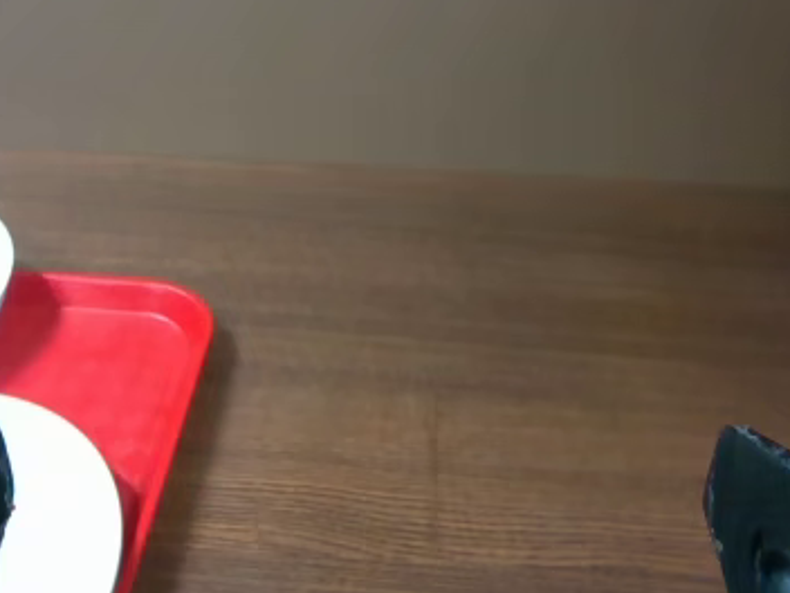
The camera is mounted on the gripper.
Which way should the camera turn, left or right, for the red tray near (93,342) to still be visible after whatever is at the centre of the current view has left the frame? left
If the red tray near (93,342) were slid straight up to the top edge of the photo, would it still be in the left half? yes
